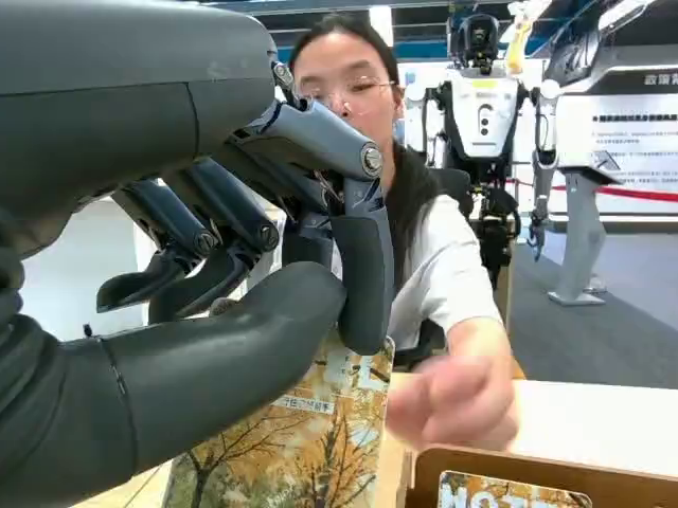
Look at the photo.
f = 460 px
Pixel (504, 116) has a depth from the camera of 5.7 feet.
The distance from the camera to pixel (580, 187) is 9.6 feet.
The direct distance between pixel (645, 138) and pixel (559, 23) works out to 5.8 feet.
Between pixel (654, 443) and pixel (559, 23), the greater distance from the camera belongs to pixel (559, 23).
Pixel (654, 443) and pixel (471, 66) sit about 5.6 feet from each other.
